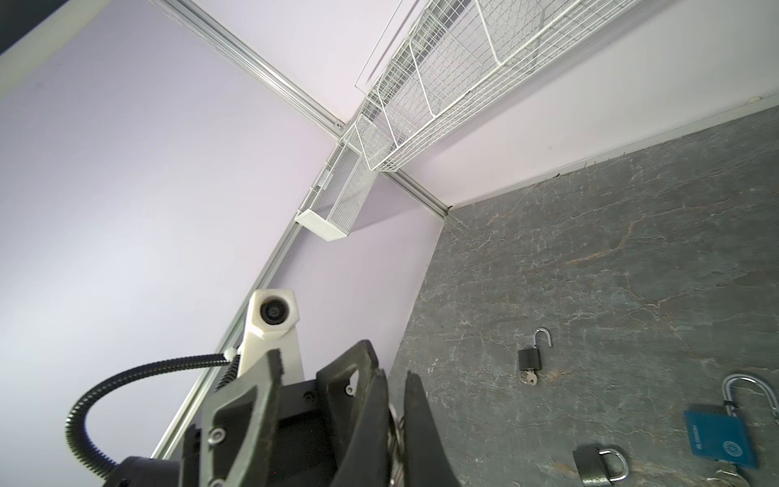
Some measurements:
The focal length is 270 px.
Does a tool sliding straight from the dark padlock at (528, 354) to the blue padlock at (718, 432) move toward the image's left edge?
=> no
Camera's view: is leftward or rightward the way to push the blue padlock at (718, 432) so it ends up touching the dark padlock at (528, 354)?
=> leftward
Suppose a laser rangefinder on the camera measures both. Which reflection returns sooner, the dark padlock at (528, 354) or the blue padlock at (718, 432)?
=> the blue padlock
